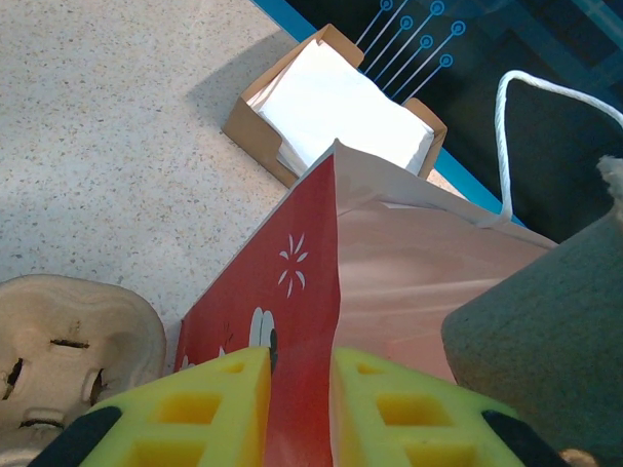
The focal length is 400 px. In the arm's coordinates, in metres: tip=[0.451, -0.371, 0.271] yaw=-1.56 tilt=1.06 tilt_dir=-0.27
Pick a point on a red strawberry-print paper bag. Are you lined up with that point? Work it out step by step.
Red strawberry-print paper bag: pixel (300, 251)
Where the gripper would land if it went straight down: (287, 371)
Offset right in the image ≈ 0.003 m
Offset up in the image ≈ 0.033 m
Image right, in the arm's axes = (cos(yaw), sin(yaw)) = (cos(-1.56), sin(-1.56)) = (0.011, -1.000)
Image up, in the arm's axes = (-sin(yaw), cos(yaw)) = (1.000, 0.011)
Move = offset right × image right + offset up × image up = 0.003 × (0.011, -1.000) + 0.033 × (1.000, 0.011) = (0.033, -0.003) m
Goal = tip + move = (0.451, -0.371) + (0.033, -0.003) = (0.484, -0.374) m
Length of the move = √(0.033² + (-0.003)²) = 0.033 m
Lined up (within 0.02 m)? 0.033 ≥ 0.02, so no
